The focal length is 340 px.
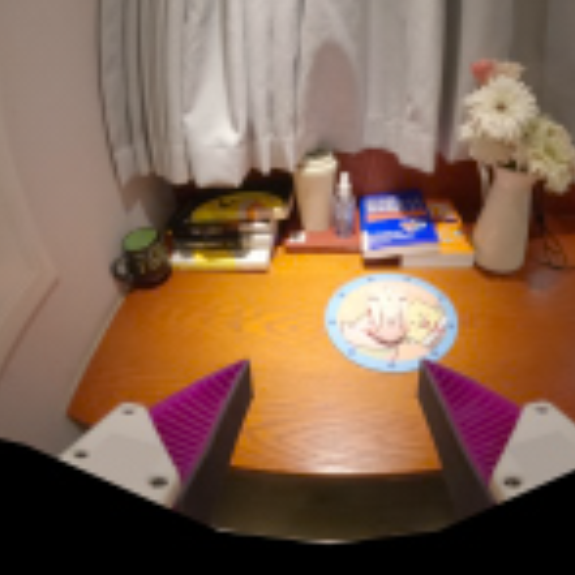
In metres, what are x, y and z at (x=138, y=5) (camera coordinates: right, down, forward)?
(-0.293, -0.478, 0.406)

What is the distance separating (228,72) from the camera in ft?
1.483

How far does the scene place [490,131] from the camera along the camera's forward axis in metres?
0.383

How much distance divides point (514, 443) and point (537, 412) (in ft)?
0.068

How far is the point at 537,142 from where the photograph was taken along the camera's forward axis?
0.383 metres

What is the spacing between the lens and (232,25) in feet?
1.301

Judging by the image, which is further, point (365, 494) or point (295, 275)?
point (365, 494)

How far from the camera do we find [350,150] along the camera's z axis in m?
0.640

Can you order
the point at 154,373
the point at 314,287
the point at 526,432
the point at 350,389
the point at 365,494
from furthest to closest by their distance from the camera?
the point at 365,494 > the point at 314,287 > the point at 154,373 > the point at 350,389 > the point at 526,432

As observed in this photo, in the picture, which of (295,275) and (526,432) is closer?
(526,432)

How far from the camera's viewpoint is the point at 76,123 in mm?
449

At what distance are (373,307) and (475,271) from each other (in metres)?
0.226

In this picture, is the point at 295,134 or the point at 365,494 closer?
the point at 295,134

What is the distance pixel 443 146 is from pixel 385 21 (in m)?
0.277

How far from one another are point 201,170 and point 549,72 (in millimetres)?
745

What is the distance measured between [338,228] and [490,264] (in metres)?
0.315

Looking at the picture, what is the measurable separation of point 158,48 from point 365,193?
54.9cm

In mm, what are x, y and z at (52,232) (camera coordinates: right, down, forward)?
(-378, -67, 442)

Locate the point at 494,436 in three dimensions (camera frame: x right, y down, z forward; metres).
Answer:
(0.062, 0.050, 0.086)

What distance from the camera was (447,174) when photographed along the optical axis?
2.279 feet

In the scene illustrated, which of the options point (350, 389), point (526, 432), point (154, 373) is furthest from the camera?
point (154, 373)

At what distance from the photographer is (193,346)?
550 millimetres

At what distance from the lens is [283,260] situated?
692mm
